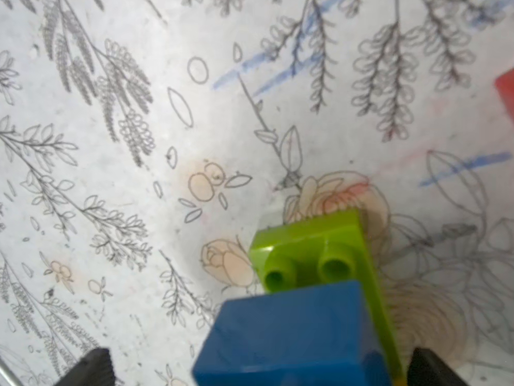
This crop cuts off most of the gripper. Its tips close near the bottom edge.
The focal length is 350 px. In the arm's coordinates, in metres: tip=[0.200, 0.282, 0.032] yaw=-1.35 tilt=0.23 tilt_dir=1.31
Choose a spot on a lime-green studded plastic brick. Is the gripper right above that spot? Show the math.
Lime-green studded plastic brick: pixel (311, 252)
Where the gripper would land: (275, 308)
Error right in the image: about 0.011 m
Error up in the image: about 0.029 m
Image right, in the arm's axes = (cos(yaw), sin(yaw)) = (cos(-1.35), sin(-1.35)) = (0.219, -0.976)
Image up, in the arm's axes = (-sin(yaw), cos(yaw)) = (0.976, 0.219)
Move = error right * image right + error up * image up = 0.011 * (0.219, -0.976) + 0.029 * (0.976, 0.219) = (0.031, -0.004) m
Target = tip + move = (0.200, 0.282) + (0.031, -0.004) = (0.231, 0.278) m
Distance to move = sqrt(0.031^2 + (-0.004)^2) = 0.031 m
Lined up (within 0.02 m)? 0.031 >= 0.02, so no
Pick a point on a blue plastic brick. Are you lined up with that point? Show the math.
Blue plastic brick: pixel (290, 373)
Where the gripper would land: (275, 308)
Error right in the image: about 0.009 m
Error up in the image: about 0.028 m, after correcting for the viewing angle (in raw pixels, the point is below the landing spot)
Image right, in the arm's axes = (cos(yaw), sin(yaw)) = (cos(-1.35), sin(-1.35)) = (0.219, -0.976)
Image up, in the arm's axes = (-sin(yaw), cos(yaw)) = (0.976, 0.219)
Move = error right * image right + error up * image up = 0.009 * (0.219, -0.976) + 0.028 * (0.976, 0.219) = (0.029, -0.003) m
Target = tip + move = (0.200, 0.282) + (0.029, -0.003) = (0.229, 0.279) m
Distance to move = sqrt(0.029^2 + (-0.003)^2) = 0.029 m
Lined up (within 0.02 m)? 0.029 >= 0.02, so no
